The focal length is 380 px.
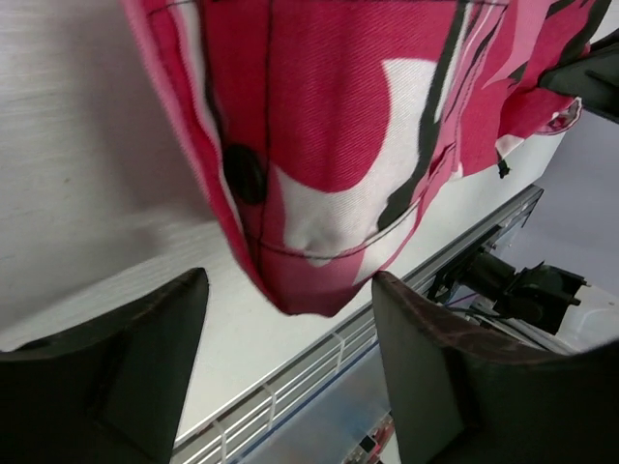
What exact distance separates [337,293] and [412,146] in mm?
51

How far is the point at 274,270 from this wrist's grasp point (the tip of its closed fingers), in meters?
0.037

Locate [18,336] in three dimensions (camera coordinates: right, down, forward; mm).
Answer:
(-99, 36, 132)

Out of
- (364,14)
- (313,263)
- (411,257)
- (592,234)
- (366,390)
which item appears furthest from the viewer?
(592,234)

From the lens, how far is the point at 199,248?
0.172 meters

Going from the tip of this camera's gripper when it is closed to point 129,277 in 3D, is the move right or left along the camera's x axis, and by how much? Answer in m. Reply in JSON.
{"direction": "left", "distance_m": 0.064}

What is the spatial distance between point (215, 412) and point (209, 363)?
0.210ft

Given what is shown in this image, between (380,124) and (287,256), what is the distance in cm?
4.5

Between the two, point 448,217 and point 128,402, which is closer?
point 128,402

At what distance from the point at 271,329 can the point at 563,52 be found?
0.304m

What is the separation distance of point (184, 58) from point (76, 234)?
0.260 feet

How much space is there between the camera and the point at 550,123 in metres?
0.313

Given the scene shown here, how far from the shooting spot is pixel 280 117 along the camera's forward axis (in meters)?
0.082

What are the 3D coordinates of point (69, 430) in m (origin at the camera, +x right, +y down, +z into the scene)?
(-0.040, 0.034, 0.065)

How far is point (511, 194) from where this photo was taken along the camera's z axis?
0.588 meters

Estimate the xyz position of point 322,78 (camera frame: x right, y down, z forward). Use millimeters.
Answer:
(4, -31, 75)

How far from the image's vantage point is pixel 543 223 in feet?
2.509

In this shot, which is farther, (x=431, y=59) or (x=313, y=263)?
(x=313, y=263)

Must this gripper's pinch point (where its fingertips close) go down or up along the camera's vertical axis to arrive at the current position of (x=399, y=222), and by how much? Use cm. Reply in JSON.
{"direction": "up", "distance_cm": 2.1}

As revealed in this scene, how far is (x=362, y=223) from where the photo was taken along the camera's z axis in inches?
4.05

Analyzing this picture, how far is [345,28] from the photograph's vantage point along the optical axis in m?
0.070

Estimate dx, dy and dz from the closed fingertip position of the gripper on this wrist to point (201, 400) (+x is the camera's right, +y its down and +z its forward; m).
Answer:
(-0.060, 0.090, 0.096)

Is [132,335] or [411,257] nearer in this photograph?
[132,335]

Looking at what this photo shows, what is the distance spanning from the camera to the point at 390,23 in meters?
0.071

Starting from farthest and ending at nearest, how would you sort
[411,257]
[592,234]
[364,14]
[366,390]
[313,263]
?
[592,234], [366,390], [411,257], [313,263], [364,14]

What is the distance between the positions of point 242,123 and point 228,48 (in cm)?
1.6

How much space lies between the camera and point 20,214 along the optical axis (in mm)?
112
